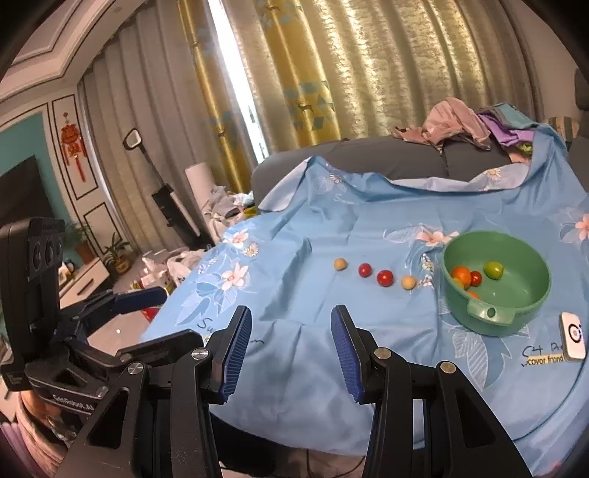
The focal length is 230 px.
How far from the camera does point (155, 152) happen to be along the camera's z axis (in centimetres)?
141.6

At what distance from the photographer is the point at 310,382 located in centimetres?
26.5

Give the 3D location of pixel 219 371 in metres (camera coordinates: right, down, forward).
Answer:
(-0.026, 0.042, 0.069)

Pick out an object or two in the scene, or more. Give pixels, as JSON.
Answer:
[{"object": "green fruit", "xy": [493, 270]}, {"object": "green bowl", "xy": [534, 298]}]

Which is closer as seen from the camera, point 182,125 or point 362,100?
point 362,100

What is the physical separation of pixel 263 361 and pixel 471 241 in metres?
0.412

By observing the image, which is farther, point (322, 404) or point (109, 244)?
point (109, 244)

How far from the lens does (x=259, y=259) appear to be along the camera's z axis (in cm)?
58.8

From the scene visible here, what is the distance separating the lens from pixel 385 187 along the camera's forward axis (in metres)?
0.688

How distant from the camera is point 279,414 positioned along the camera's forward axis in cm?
24.5

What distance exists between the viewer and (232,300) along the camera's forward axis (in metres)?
0.467

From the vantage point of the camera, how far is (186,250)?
168.8 centimetres

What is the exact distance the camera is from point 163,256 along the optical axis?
1.897 meters

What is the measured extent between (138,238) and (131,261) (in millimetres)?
277

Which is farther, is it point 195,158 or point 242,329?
point 195,158

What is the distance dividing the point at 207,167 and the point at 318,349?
1.283 m

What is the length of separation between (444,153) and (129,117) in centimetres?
217.3

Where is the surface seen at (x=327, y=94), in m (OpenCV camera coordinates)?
(0.184, -0.851, 0.999)
